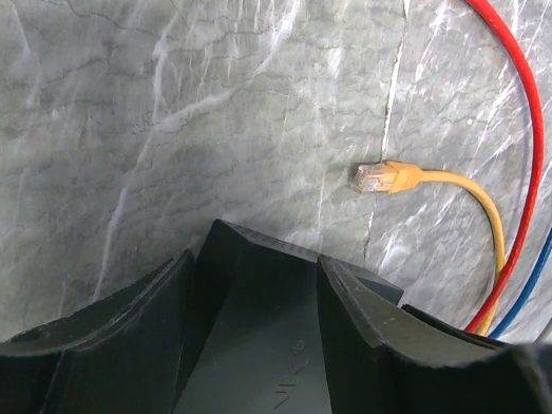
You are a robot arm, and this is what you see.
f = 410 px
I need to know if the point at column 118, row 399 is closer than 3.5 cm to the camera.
No

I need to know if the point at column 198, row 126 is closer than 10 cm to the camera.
No

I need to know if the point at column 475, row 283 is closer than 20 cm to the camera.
No

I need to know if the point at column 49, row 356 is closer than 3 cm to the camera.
No

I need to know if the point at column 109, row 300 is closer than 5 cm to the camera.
No

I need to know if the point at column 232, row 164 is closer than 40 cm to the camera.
Yes

